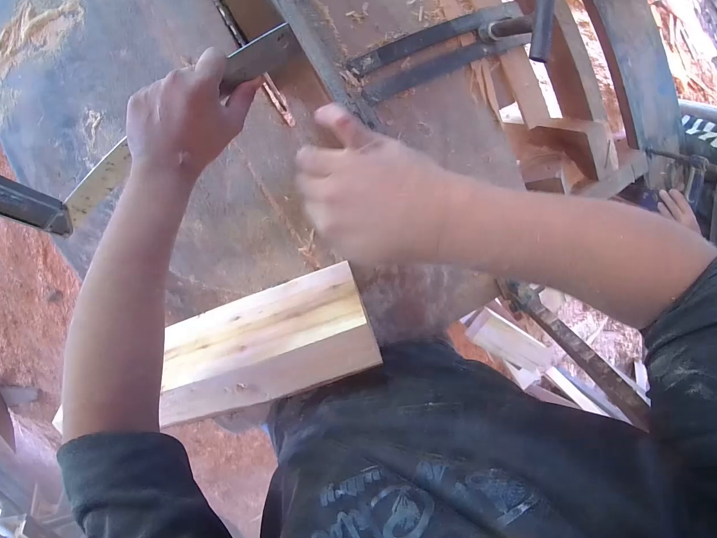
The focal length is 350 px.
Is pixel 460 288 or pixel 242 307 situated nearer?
pixel 242 307

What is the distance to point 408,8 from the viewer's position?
32.9 cm

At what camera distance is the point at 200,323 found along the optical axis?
1.372 feet

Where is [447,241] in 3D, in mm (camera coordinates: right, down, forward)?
(61, -19, 235)

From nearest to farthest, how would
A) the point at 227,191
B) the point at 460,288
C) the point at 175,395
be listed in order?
1. the point at 175,395
2. the point at 227,191
3. the point at 460,288

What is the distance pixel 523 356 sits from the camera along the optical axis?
1.338 metres

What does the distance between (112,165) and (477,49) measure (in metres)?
0.438

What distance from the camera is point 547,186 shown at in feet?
1.698

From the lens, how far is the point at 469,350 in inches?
64.95

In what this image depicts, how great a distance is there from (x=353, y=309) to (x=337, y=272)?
8.7 centimetres

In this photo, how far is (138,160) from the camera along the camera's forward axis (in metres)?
0.252

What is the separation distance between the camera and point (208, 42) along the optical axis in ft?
1.010

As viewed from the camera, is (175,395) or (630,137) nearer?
(175,395)

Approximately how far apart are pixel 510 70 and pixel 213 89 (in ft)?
1.174

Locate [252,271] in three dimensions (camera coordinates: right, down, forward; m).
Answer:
(-0.134, 0.003, 0.432)

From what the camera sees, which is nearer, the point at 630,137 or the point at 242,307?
the point at 242,307

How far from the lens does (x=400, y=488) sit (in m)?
0.182

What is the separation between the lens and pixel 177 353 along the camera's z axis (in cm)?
36.9

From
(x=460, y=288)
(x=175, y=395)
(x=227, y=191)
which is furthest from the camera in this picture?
(x=460, y=288)

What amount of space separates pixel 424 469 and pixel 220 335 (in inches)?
10.90

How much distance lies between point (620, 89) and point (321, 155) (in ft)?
2.183

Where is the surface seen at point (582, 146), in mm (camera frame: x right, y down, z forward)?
(407, -229, 518)

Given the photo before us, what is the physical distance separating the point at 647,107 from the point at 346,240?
75.9cm
